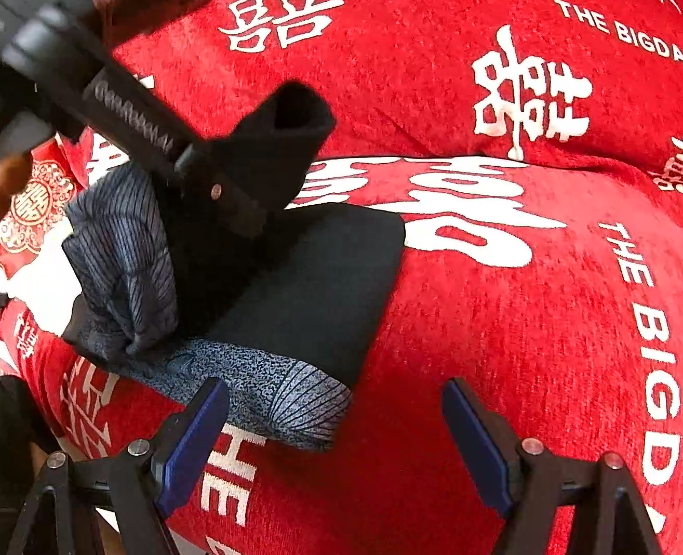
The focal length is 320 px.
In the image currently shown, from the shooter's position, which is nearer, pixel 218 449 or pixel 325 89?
pixel 218 449

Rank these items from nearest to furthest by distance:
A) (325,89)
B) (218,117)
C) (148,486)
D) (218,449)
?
(148,486), (218,449), (325,89), (218,117)

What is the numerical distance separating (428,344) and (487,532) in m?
0.114

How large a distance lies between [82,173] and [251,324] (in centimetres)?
94.5

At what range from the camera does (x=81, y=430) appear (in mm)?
241

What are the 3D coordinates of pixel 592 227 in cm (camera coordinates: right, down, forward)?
(23.7, -5.1, 23.0)

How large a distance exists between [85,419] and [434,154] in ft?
1.902

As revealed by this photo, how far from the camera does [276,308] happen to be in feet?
0.619

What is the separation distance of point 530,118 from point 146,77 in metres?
0.767

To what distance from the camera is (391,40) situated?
0.366 meters

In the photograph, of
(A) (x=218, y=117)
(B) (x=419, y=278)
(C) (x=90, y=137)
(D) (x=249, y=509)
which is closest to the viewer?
(D) (x=249, y=509)

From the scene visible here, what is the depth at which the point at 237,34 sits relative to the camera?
17.50 inches

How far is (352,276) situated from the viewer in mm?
207

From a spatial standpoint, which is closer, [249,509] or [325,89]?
[249,509]

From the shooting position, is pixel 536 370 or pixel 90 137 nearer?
pixel 536 370

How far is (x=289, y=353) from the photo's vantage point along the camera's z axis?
0.542 feet

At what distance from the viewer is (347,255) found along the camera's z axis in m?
0.220

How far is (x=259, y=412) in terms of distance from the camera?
152mm

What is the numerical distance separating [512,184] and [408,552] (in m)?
0.370

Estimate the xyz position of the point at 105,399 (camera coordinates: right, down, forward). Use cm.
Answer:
(-23.0, 11.6, 23.2)

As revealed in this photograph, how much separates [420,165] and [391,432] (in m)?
0.385

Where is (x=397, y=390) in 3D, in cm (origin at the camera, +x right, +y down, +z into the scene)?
(3.1, 6.2, 16.7)

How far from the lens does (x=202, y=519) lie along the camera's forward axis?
151mm
